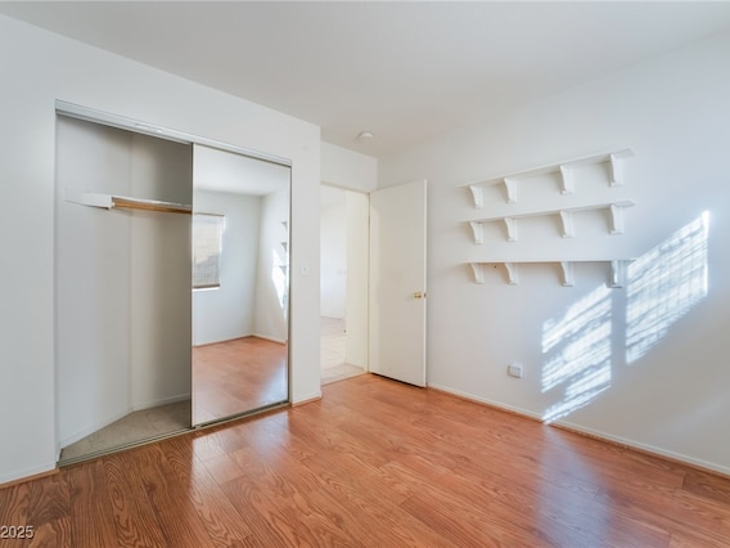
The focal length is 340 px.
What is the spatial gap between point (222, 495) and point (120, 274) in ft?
6.35

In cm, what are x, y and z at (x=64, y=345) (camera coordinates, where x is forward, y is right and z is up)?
(240, -208, -50)

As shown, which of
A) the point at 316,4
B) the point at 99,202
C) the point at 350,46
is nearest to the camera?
the point at 316,4

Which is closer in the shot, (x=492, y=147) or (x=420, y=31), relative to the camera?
(x=420, y=31)

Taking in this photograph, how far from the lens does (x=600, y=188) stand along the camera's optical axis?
2.40 metres

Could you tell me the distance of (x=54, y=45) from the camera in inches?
79.7

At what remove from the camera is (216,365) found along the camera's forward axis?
2.84 metres

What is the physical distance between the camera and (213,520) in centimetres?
165

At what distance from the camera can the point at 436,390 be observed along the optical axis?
11.3 ft

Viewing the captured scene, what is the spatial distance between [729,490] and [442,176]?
2.99 metres

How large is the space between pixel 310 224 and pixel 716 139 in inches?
115

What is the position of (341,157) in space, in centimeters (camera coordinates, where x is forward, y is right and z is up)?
(374, -26, 129)

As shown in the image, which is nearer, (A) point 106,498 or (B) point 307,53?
(A) point 106,498

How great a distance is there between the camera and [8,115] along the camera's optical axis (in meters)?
1.90

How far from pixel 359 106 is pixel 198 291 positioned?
6.54 ft

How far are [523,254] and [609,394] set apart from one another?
119cm

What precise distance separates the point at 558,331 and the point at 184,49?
330 centimetres

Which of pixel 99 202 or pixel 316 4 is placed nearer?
pixel 316 4

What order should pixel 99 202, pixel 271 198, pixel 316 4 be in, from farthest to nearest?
1. pixel 271 198
2. pixel 99 202
3. pixel 316 4

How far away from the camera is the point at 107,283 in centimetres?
267

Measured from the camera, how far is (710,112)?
201 cm

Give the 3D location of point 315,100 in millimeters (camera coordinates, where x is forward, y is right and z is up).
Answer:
(2759, -398, 1408)

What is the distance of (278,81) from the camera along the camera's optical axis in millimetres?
2499
